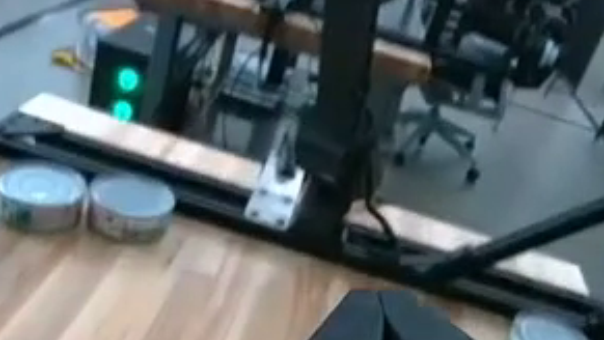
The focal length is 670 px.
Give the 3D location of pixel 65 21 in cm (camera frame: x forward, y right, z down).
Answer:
(383.3, -131.9, -82.4)

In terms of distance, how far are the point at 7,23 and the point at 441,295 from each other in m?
3.39

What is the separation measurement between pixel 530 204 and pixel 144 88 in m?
2.12

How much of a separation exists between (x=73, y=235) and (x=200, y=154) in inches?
9.46

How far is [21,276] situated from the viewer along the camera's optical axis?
590mm

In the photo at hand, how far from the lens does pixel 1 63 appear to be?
311.5cm

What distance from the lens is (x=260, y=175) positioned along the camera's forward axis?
2.828ft

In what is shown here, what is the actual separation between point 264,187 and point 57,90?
2454 millimetres

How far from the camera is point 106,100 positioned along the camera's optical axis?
2285mm

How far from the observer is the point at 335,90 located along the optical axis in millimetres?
649

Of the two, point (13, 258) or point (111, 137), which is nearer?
point (13, 258)

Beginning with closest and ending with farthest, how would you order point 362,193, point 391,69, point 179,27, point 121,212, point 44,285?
1. point 44,285
2. point 121,212
3. point 362,193
4. point 391,69
5. point 179,27

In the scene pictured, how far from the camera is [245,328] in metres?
0.61

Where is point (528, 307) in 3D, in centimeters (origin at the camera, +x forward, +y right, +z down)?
(74.1, 25.5, 15.6)

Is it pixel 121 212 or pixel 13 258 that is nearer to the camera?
pixel 13 258

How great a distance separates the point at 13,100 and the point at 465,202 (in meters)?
2.04

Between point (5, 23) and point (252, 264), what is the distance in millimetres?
3321

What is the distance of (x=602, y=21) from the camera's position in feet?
15.90

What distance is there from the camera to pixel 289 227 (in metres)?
0.75

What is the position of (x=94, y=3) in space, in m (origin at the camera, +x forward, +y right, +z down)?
(4.196, -1.266, -1.015)

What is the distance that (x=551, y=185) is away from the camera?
3.65 m

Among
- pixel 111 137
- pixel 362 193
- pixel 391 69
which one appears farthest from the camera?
pixel 391 69

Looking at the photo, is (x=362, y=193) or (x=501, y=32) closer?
(x=362, y=193)
